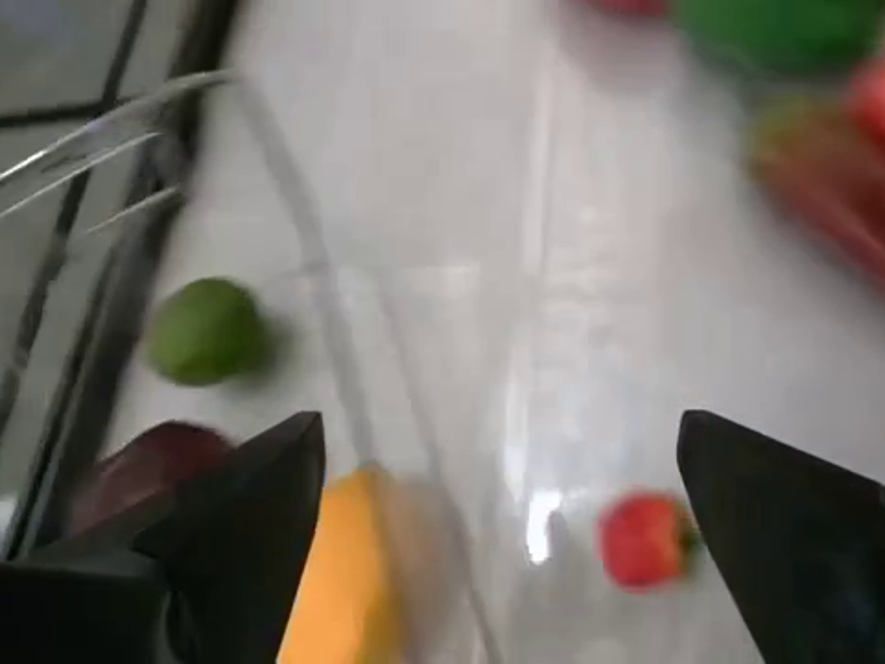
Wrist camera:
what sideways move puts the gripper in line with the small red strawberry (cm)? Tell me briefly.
About 5.1 cm to the right, I think.
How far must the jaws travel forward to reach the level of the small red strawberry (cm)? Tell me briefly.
About 5.6 cm, forward only.
